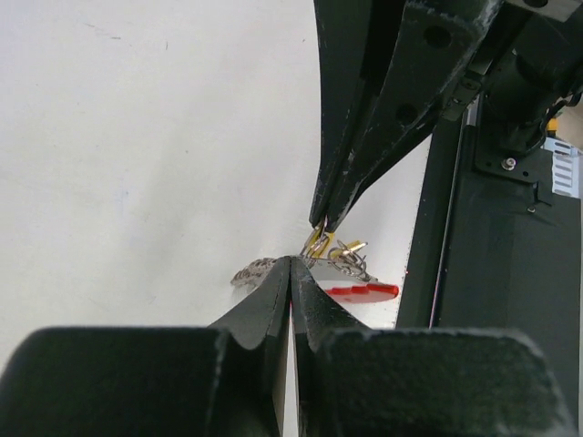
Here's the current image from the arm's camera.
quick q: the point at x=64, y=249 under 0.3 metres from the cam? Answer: No.
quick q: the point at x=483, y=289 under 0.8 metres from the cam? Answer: Yes.
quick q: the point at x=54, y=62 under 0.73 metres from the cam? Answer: Yes.
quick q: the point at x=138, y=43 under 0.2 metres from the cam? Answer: No.
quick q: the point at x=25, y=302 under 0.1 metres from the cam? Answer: No.
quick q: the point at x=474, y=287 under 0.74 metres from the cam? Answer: Yes.
